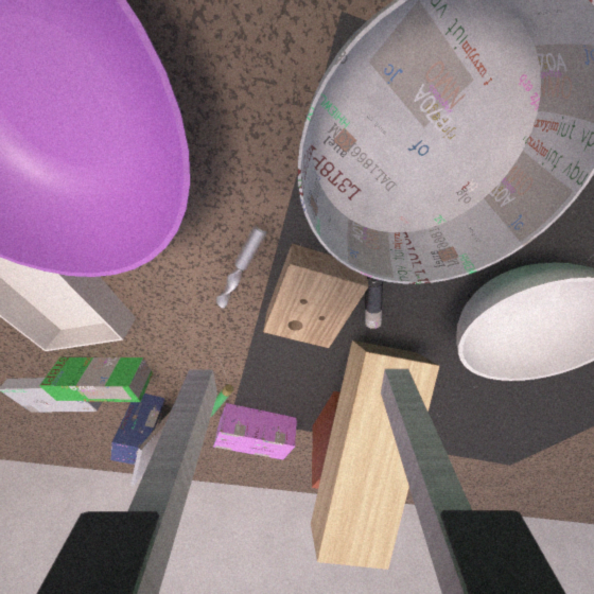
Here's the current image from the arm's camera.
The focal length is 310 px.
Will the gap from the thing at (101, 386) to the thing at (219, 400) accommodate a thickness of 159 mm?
No

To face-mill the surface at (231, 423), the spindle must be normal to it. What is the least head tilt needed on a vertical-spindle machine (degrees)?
90

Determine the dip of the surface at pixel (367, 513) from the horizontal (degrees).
39

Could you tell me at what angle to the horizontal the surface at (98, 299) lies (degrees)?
90

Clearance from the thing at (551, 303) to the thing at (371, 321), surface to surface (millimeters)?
60

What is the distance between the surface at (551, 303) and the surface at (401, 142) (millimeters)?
197

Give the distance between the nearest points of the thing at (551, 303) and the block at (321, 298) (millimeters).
77

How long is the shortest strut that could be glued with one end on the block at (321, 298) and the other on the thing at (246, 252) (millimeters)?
21

